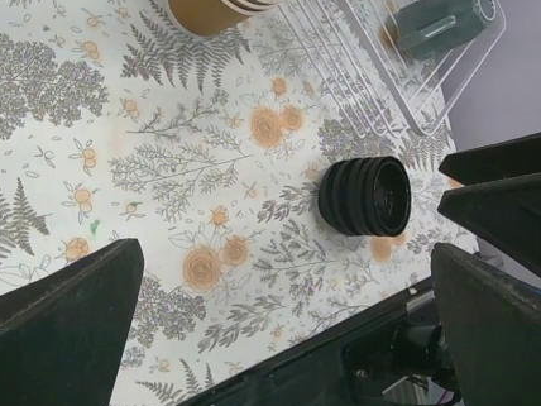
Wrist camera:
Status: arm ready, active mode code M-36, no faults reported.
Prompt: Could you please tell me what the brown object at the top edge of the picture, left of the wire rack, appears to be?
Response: It appears to be a stack of brown cups, only partly in view.

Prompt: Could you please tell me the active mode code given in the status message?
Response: The active mode code is M-36.

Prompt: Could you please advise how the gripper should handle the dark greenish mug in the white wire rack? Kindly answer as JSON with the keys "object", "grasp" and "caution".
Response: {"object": "dark greenish mug", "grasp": "Hold it gently but firmly by its body or handle.", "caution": "Lift it clear of the rack's wires before moving it sideways, and avoid squeezing too hard."}

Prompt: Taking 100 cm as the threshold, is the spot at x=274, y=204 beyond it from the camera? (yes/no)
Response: no

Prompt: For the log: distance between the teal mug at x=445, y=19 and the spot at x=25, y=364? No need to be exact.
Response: That's roughly 66 cm.

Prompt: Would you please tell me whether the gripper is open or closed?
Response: The gripper is open, with its two dark fingers spread wide apart.

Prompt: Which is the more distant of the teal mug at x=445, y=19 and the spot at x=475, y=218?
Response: The teal mug at x=445, y=19 is further.

